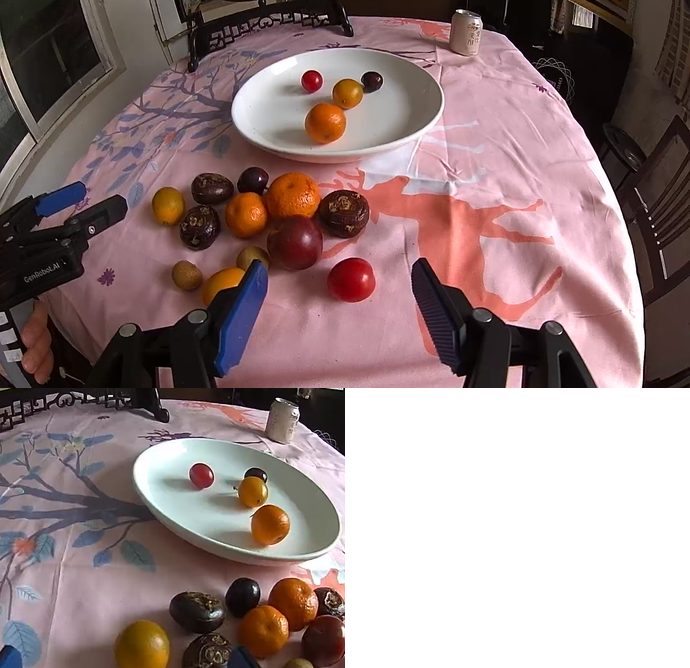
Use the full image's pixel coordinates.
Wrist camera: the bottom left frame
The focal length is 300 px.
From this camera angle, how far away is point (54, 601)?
0.700 ft

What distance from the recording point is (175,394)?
119.0cm

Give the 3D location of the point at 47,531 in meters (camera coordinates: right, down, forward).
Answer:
(-0.123, 0.002, 0.277)

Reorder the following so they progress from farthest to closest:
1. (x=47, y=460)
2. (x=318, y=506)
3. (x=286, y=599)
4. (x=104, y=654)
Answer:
(x=47, y=460)
(x=318, y=506)
(x=286, y=599)
(x=104, y=654)

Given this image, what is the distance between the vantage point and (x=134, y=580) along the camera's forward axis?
0.24 meters

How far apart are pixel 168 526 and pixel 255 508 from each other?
0.14 meters

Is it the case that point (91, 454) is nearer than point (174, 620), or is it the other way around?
point (174, 620)

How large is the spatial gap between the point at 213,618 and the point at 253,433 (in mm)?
507

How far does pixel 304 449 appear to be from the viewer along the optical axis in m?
0.58

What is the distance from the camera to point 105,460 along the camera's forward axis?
403 millimetres

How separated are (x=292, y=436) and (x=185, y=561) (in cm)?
46.7

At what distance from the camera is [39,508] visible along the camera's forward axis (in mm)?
307

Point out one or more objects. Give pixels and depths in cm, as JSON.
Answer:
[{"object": "lemon", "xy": [141, 649], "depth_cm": 16.8}]

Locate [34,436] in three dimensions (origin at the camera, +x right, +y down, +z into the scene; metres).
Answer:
(-0.234, -0.169, 0.464)

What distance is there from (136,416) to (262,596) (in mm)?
475

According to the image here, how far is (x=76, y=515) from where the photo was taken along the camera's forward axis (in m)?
0.30

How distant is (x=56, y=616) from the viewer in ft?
0.67

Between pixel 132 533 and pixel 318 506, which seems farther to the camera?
pixel 318 506
